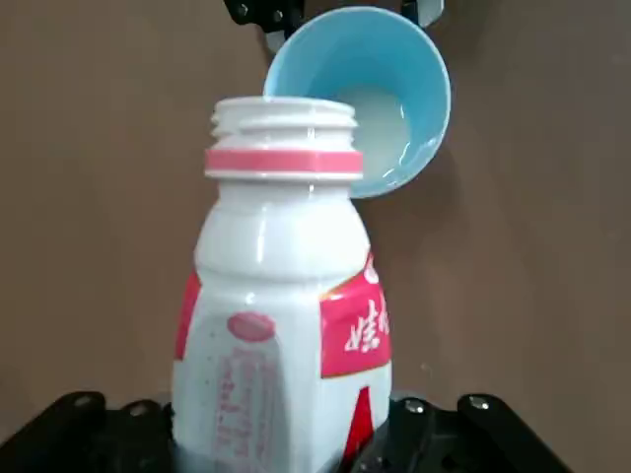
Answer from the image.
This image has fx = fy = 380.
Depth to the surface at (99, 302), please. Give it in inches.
Looks like 10.3 inches.

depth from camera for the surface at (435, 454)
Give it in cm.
9.1 centimeters.

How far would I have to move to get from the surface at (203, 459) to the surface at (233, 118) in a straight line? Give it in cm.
~7.9 centimeters

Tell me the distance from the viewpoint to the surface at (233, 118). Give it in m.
The surface at (233, 118) sits about 0.087 meters away.

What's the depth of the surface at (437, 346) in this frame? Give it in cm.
It's about 23.7 centimeters away.

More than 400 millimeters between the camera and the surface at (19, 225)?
no

